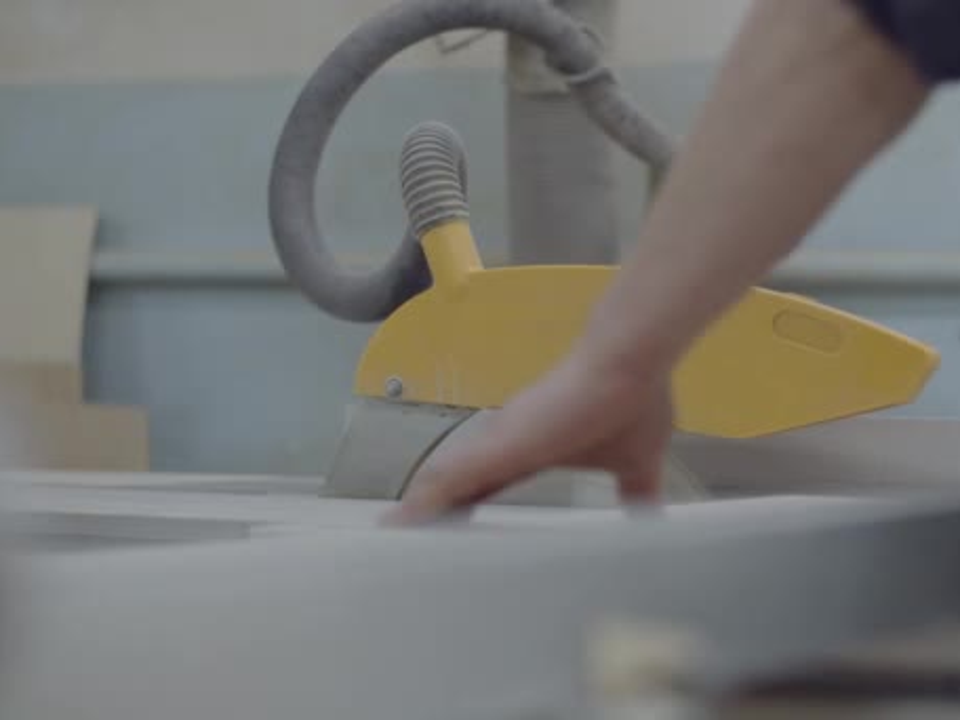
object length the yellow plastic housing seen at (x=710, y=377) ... 0.3 m
